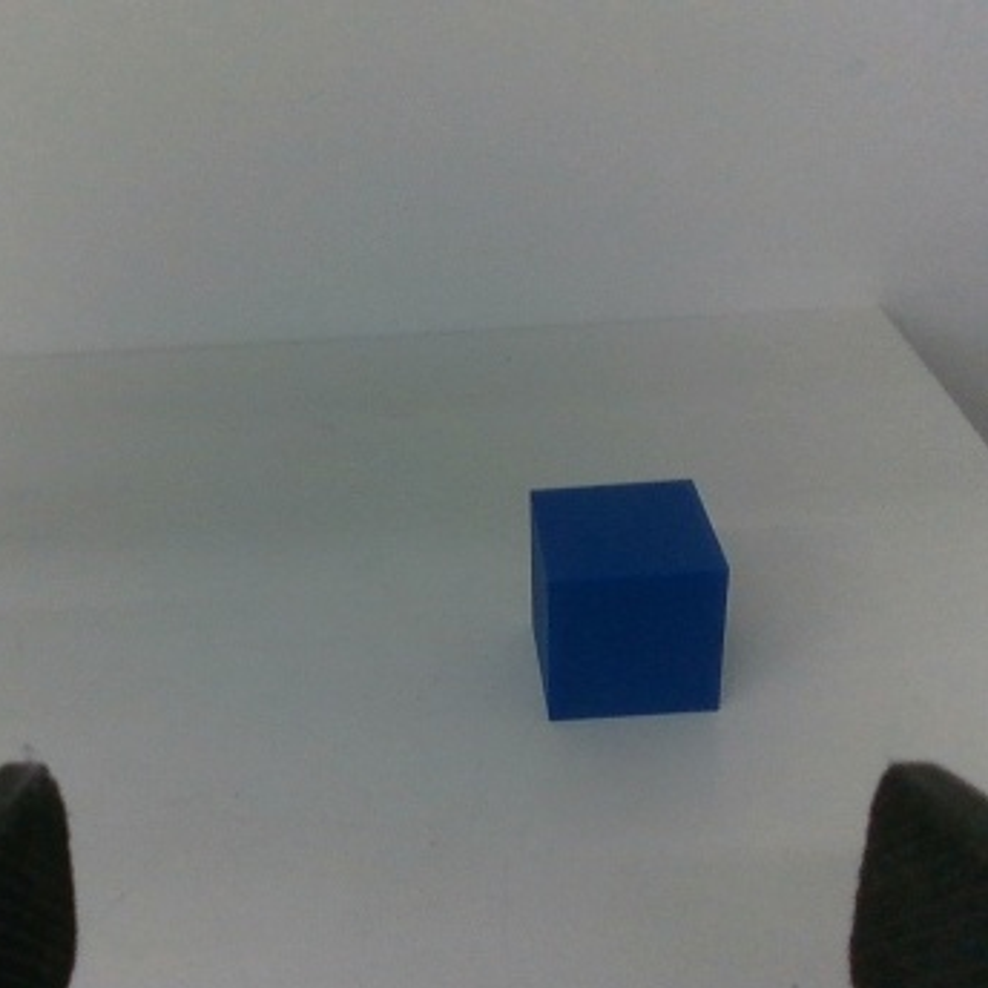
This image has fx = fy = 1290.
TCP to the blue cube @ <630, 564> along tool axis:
9 inches
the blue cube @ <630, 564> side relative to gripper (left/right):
right
